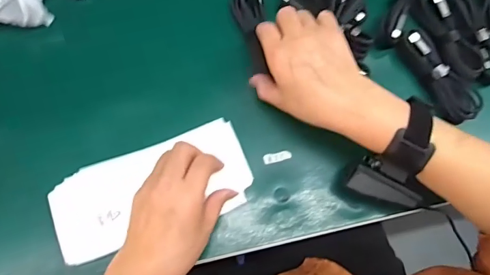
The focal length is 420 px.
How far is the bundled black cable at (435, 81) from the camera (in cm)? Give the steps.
Edge pixels: (410, 30), (470, 119)
Real span ≈ 11.4 cm
Apparent span = √((470 - 410)² + (119 - 30)²) = 107 px
Depth = focal length · real span / apparent span = 420 · 11.4 / 107 = 44.7 cm
